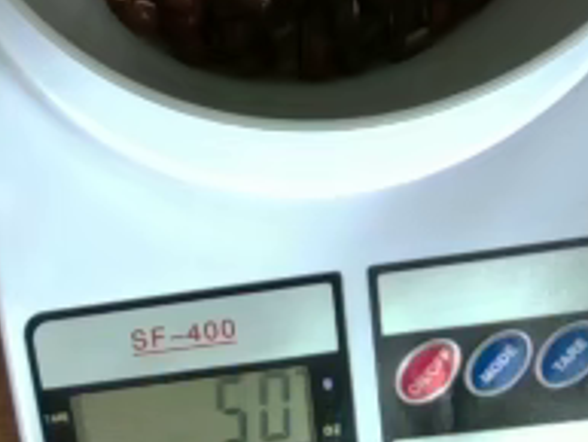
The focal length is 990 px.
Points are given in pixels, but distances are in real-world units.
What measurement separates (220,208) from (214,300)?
0.76 inches

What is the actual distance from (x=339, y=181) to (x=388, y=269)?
0.074 feet

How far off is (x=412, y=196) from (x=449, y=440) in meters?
0.053

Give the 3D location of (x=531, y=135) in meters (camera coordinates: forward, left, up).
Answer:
(0.214, -0.046, 0.016)

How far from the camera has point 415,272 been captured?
21.5cm

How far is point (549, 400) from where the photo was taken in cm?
22.1

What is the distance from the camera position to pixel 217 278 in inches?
8.32

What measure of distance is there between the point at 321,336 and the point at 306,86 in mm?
56

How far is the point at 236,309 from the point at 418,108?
77mm

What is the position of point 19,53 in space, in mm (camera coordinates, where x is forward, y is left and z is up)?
(192, 54, 33)

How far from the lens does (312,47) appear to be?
7.41 inches

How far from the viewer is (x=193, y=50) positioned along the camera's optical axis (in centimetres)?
18.8

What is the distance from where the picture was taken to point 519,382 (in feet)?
0.721

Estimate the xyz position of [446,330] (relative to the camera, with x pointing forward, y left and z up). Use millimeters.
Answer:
(217, -31, -24)

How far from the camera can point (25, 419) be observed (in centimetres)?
21.1

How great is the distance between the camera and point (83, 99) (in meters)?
0.189

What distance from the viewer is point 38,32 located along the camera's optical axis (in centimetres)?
14.5

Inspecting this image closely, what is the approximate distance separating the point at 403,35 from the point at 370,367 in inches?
2.73
